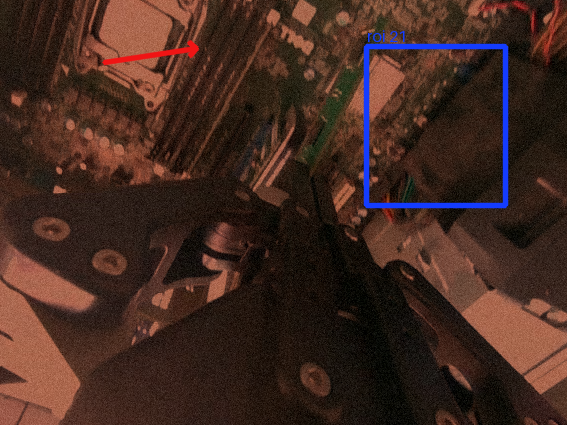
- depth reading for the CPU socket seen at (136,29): 26.9 centimeters
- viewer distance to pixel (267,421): 6.3 centimeters
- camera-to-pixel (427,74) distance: 29.2 centimeters
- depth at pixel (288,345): 6.9 centimeters
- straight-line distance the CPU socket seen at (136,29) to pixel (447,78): 22.7 centimeters
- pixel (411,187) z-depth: 30.4 centimeters
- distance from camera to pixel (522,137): 20.6 centimeters
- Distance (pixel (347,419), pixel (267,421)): 1.4 centimeters
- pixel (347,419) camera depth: 6.7 centimeters
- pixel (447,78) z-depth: 29.4 centimeters
